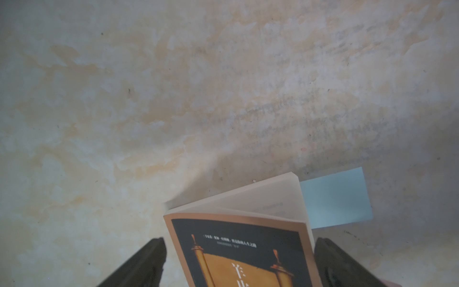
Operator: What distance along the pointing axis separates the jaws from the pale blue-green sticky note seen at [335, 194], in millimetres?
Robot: 71 mm
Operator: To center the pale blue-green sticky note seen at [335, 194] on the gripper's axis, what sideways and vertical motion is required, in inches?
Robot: Right by 4.4 in / down by 1.3 in
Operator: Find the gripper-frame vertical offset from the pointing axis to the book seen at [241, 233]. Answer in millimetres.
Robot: Down by 26 mm
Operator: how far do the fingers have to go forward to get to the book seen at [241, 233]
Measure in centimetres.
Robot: 2.3 cm
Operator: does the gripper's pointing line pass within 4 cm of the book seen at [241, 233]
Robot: Yes
